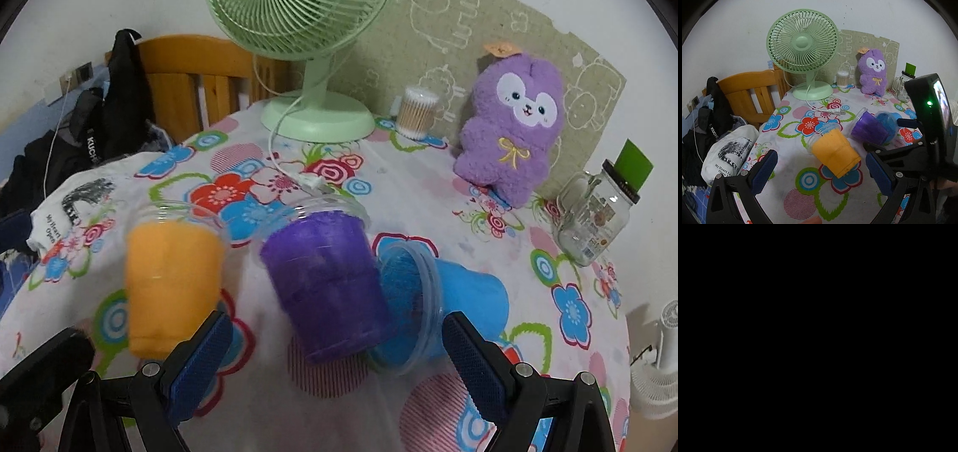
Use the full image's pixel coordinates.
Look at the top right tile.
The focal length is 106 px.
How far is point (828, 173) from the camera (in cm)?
18.2
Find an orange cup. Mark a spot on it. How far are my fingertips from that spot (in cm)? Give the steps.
Where the fingertips would meet: pixel (820, 147), depth ~ 13.1 cm
Orange cup: pixel (834, 152), depth ~ 15.8 cm
Forward = object depth - fingertip depth = 15.8 - 13.1 = 2.7 cm
Right of the fingertips ~ 2.2 cm
Down from the fingertips ~ 1.6 cm
Distance = sqrt(forward**2 + right**2 + down**2) = sqrt(2.7**2 + 2.2**2 + 1.6**2) = 3.8 cm
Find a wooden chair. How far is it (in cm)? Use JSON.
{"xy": [751, 93], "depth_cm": 55.5}
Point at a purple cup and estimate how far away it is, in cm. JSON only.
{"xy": [869, 129], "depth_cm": 19.4}
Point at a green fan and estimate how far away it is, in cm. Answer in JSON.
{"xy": [803, 46], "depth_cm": 23.3}
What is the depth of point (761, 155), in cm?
21.1
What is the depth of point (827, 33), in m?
0.224
